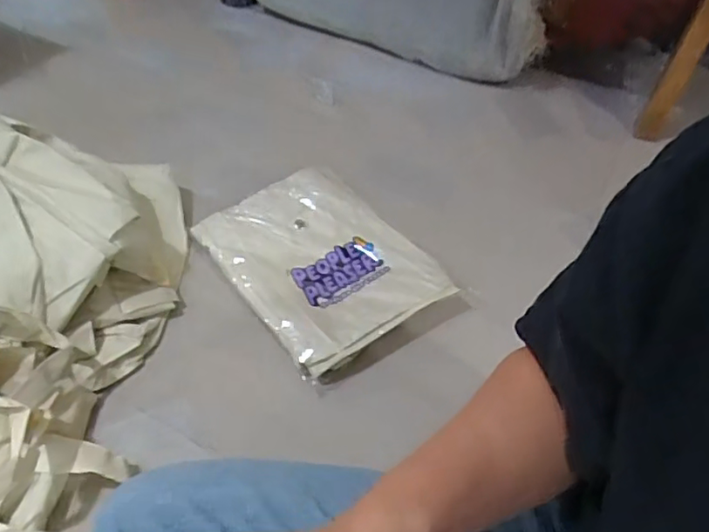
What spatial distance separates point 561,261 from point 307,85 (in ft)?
1.985

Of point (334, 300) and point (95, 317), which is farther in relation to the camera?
point (334, 300)

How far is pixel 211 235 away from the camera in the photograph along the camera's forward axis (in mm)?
798

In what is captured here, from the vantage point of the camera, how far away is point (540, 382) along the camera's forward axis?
1.369ft

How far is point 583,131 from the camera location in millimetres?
1175

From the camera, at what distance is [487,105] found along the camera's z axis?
1.090 metres

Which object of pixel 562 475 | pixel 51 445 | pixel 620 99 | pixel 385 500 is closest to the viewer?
pixel 385 500

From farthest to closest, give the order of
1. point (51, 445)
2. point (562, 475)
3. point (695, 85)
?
1. point (695, 85)
2. point (51, 445)
3. point (562, 475)

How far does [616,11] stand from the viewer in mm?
1111

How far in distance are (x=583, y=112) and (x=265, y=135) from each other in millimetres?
610

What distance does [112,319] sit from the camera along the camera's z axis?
2.270 feet

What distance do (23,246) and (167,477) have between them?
13.50 inches

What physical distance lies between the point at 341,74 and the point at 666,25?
53.6cm

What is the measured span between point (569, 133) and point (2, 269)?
997 millimetres

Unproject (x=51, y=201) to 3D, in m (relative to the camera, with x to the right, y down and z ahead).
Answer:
(-0.353, -0.075, 0.671)

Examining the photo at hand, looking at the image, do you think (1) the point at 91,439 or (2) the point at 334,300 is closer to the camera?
(1) the point at 91,439

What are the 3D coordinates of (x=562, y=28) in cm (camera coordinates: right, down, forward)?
(37.2, -42.7, 108.9)

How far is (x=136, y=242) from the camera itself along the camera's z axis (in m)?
0.694

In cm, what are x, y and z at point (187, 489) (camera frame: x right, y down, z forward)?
(-13.2, 17.7, 46.4)

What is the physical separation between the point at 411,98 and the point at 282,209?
1.121 feet

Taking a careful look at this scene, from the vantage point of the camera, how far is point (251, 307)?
0.741 meters

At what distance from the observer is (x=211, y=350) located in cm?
70.1

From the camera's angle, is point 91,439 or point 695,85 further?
point 695,85
